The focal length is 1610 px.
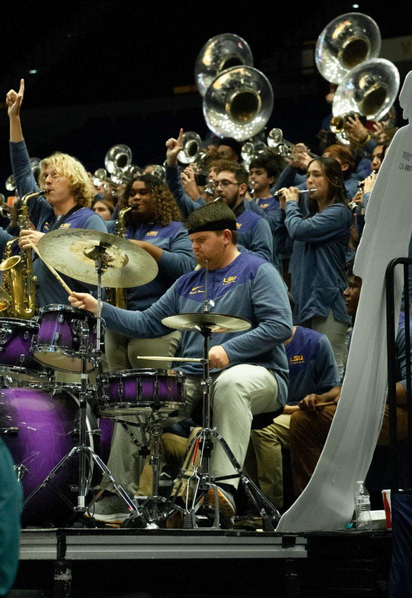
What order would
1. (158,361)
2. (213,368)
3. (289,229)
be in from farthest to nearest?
(289,229) > (158,361) > (213,368)

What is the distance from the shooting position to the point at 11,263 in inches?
356

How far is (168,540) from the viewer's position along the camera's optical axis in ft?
17.8

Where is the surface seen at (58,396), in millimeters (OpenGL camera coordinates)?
(-679, -450, -7402)

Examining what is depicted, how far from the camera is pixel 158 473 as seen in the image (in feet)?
23.4

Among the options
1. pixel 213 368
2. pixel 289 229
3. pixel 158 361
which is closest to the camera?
pixel 213 368

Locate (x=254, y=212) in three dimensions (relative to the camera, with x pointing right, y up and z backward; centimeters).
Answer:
(37, 66, -1223)

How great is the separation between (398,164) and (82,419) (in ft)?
6.14

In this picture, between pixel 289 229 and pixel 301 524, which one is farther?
pixel 289 229

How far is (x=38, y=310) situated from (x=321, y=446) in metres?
1.92

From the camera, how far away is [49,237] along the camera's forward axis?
7457 millimetres

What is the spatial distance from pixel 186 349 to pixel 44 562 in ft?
8.36

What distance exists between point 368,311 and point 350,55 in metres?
10.8

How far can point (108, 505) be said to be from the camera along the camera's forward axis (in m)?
8.14

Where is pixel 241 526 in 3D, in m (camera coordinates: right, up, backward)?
(0.17, -1.07, -7.59)

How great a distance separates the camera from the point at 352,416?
226 inches

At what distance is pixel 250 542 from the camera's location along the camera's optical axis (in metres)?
5.62

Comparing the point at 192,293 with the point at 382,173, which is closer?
the point at 382,173

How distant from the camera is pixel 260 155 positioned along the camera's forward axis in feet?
47.1

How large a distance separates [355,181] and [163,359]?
602cm

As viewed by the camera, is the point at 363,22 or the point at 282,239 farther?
the point at 363,22

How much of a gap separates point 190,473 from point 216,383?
441mm

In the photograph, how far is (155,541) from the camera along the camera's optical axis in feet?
17.7
